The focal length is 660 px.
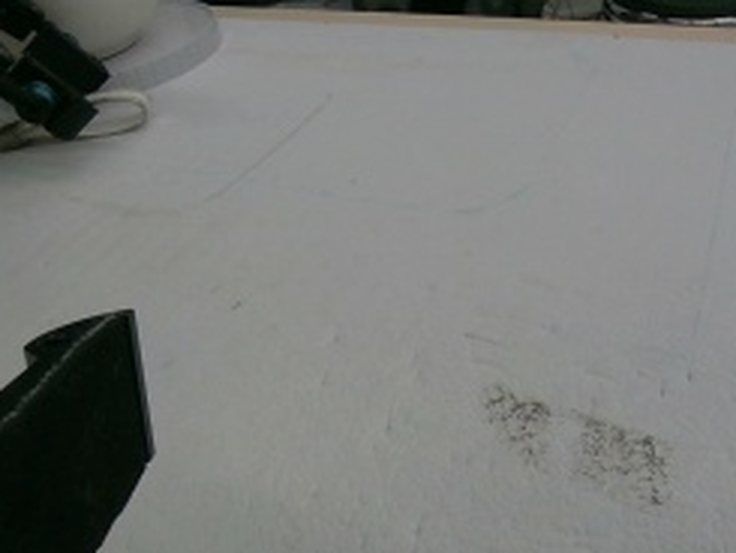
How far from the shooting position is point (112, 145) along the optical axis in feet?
1.170

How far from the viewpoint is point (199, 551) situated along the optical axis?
0.161 m

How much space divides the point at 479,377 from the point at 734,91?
0.724ft

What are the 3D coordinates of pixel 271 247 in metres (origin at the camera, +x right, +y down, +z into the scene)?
(-0.038, -0.011, 0.261)

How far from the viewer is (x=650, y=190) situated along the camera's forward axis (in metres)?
0.257

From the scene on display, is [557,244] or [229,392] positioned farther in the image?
[557,244]

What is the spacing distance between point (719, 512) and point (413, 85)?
0.905 ft

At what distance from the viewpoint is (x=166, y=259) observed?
26.4 centimetres

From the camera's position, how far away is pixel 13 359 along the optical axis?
229mm

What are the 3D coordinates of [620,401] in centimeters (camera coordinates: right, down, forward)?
(7.1, 3.5, 18.0)

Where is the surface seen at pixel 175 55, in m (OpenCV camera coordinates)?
(-0.121, -0.139, 0.422)

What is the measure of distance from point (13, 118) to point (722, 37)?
1.372 feet

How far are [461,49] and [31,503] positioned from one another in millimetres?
382

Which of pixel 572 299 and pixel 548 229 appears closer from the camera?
pixel 572 299

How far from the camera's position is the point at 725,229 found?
232 millimetres

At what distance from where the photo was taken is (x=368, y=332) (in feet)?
0.706

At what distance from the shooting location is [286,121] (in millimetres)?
350

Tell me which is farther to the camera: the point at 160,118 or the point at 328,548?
the point at 160,118

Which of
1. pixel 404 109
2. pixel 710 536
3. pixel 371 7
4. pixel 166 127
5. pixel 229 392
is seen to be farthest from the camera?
pixel 371 7

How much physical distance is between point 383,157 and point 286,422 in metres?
0.154

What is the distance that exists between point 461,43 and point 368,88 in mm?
76

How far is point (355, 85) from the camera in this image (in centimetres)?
37.7

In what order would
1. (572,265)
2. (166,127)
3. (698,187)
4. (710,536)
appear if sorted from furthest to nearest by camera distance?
(166,127)
(698,187)
(572,265)
(710,536)
